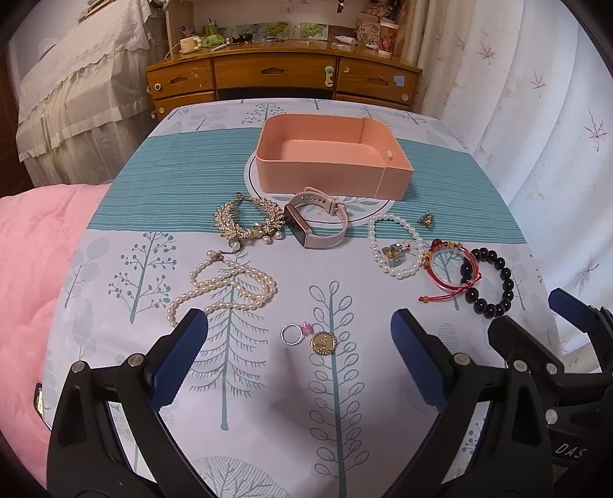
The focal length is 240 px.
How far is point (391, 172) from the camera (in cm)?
23.8
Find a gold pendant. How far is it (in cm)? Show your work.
Position in the image: (324, 343)
Edges: (310, 343), (337, 343)
Size in the image = 337 - 310 = 27 px
Physical size ≈ 2.1 cm
Depth = focal length * physical size / size in the image = 240 * 2.1 / 27 = 18.7 cm
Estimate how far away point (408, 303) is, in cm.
19.4
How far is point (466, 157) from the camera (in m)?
0.373
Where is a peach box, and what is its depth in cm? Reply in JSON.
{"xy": [335, 154], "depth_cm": 32.1}
